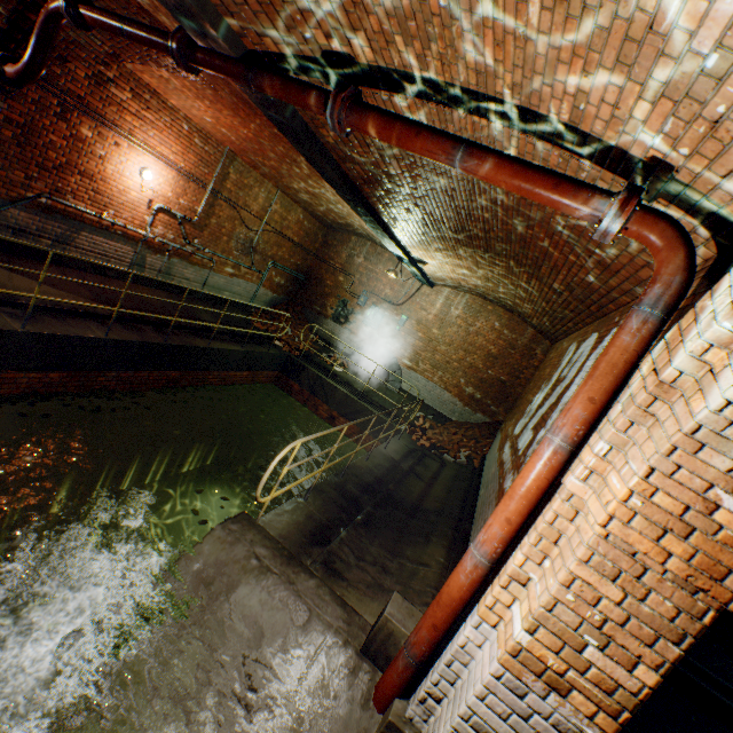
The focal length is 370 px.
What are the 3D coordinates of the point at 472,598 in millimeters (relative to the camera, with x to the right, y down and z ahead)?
(780, 1707, 2697)

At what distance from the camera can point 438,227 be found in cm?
682

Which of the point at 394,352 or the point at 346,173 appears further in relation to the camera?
the point at 394,352

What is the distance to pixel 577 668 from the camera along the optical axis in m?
2.12

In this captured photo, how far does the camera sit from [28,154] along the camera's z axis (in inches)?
247

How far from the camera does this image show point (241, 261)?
11.6 meters

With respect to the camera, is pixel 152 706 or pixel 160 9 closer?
pixel 152 706

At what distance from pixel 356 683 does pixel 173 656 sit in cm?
144

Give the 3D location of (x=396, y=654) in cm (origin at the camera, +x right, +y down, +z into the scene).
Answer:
(24, 231, 293)

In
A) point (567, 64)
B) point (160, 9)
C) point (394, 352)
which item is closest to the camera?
point (567, 64)

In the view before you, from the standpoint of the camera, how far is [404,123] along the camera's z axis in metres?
2.88

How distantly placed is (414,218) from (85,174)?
640cm

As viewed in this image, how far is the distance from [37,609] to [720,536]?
998 cm

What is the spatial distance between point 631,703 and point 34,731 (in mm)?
3652

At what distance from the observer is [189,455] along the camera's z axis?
10836mm

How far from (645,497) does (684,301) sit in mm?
1683

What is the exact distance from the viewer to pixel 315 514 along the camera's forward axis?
508 centimetres

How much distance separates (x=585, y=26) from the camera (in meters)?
1.94

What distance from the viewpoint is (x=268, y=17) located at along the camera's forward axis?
120 inches

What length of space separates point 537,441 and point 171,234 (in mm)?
9409

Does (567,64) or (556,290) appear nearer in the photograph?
(567,64)

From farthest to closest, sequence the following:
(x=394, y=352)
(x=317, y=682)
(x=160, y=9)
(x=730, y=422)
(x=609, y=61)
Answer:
(x=394, y=352) > (x=160, y=9) > (x=317, y=682) > (x=609, y=61) > (x=730, y=422)

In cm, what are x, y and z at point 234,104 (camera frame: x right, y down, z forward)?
(-240, -474, 664)
